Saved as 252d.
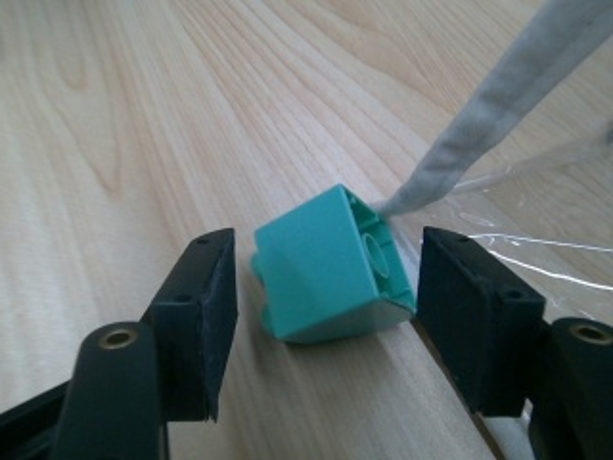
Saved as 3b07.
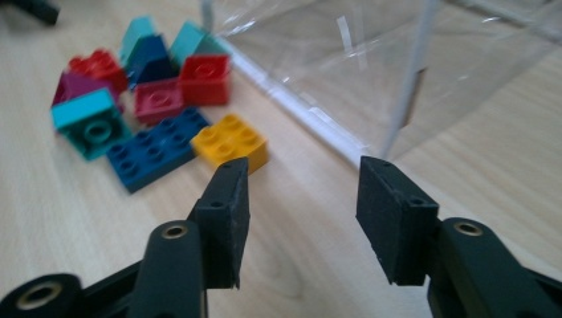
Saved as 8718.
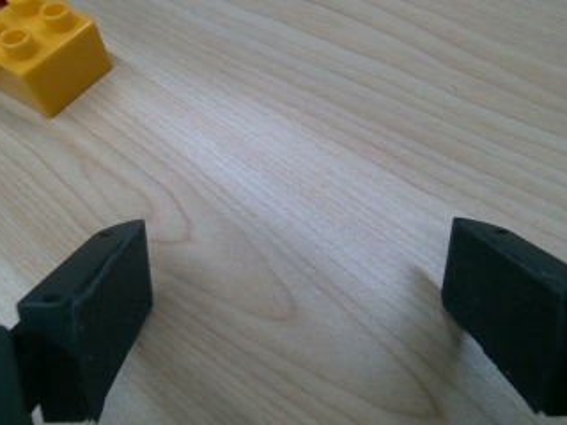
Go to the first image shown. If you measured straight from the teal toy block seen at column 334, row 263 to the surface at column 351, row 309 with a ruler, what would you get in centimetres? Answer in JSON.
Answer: {"result_cm": 1.2}
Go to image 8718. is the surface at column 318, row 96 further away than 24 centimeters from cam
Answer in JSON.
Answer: {"result": false}
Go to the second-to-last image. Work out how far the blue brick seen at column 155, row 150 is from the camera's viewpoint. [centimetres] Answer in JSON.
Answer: {"result_cm": 17.2}
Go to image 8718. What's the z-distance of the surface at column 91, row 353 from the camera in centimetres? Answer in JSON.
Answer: {"result_cm": 5.9}
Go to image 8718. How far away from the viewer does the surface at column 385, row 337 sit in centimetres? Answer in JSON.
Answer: {"result_cm": 9.9}
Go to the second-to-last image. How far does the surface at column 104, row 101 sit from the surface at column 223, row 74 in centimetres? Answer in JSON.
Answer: {"result_cm": 7.5}
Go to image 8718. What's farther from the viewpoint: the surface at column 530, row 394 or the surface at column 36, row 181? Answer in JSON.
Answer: {"result": "surface at column 36, row 181"}
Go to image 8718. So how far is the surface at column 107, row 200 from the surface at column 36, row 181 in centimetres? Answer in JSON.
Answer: {"result_cm": 2.5}
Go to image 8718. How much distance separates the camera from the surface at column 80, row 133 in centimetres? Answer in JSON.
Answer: {"result_cm": 12.6}
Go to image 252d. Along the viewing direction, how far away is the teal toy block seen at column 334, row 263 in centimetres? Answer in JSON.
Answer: {"result_cm": 10.0}
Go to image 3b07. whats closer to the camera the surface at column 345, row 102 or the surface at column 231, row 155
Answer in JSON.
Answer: {"result": "surface at column 231, row 155"}
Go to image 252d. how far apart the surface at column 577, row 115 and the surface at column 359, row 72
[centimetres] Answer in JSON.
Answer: {"result_cm": 9.9}
